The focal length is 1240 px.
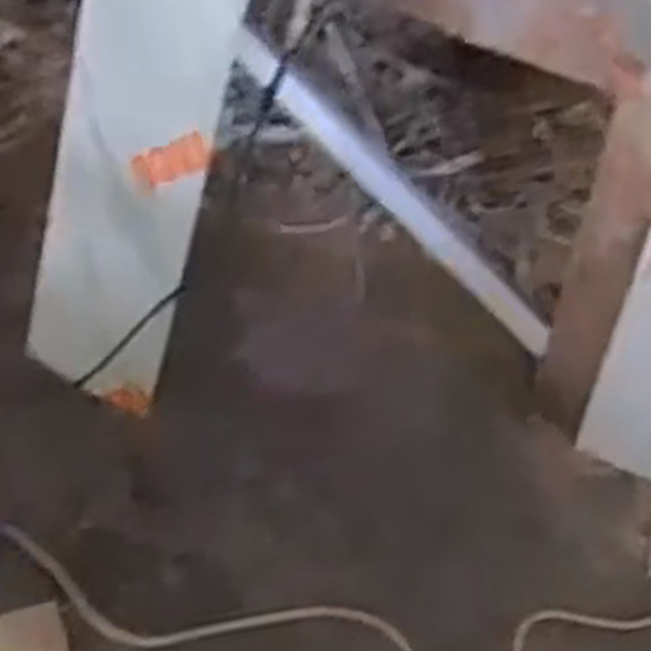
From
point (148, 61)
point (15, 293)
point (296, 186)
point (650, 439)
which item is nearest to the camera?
point (148, 61)

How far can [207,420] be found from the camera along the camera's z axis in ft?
5.70

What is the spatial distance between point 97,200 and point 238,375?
0.34 metres

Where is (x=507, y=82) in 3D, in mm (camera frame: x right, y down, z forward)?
(338, -450, 2292)

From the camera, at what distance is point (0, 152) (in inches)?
75.93

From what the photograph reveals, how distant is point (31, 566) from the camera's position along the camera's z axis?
160.4cm

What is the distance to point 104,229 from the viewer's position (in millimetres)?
1604

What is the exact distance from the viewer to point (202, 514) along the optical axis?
1700mm

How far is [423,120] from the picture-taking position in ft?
7.04

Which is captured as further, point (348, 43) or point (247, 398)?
point (348, 43)

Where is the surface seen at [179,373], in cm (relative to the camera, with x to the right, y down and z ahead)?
(-19.9, 6.6, 170.8)

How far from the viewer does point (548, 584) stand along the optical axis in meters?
1.67

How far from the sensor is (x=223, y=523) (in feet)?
5.61

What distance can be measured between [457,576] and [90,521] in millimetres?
505

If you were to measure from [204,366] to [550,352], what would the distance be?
484 mm

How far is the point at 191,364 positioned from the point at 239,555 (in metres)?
0.27

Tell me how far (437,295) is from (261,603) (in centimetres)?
52.1

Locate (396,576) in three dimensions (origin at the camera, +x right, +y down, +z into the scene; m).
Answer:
(0.100, 0.352, 1.725)

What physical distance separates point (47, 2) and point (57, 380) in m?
0.87

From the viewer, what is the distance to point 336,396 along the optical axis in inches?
71.21

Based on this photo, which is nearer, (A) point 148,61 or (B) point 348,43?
(A) point 148,61

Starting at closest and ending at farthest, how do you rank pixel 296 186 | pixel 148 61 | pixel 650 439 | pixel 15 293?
pixel 148 61 → pixel 650 439 → pixel 15 293 → pixel 296 186
